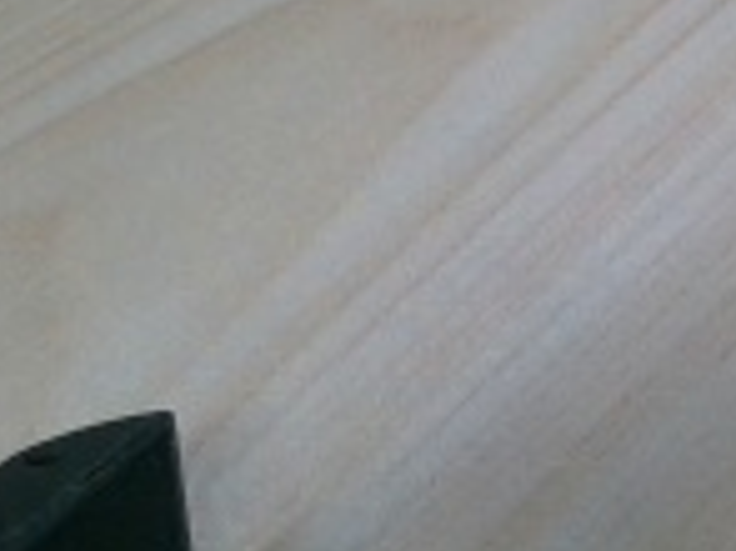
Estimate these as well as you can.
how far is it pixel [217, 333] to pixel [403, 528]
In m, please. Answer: about 0.030 metres
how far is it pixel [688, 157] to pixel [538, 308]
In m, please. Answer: about 0.026 metres
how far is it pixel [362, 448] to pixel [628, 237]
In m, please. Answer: about 0.036 metres
